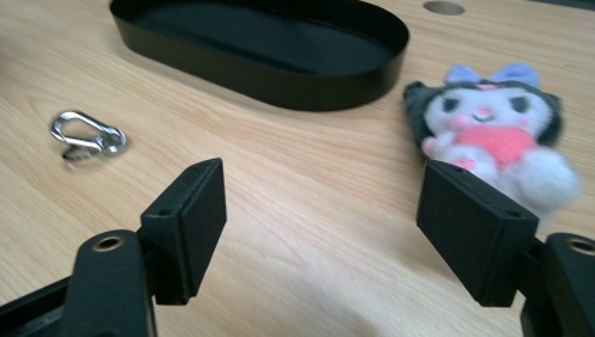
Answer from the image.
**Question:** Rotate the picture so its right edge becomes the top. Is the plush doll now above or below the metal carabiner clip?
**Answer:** Above

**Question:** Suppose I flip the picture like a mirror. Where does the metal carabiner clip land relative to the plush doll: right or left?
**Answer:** Right

